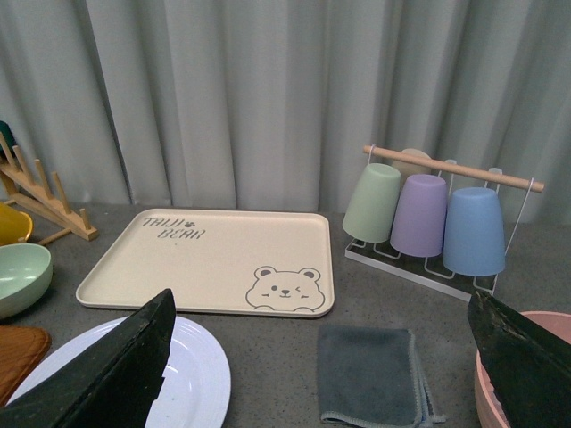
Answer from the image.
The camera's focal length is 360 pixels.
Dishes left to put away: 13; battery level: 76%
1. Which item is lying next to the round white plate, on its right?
A dark grey folded cloth is lying to the right of the white plate.
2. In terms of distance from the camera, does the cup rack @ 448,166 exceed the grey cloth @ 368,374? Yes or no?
yes
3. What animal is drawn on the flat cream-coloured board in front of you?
A bear
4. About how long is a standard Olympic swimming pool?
An Olympic swimming pool is 50 metres long.
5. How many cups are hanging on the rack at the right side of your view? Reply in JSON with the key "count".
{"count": 3}
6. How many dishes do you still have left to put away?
13 dishes
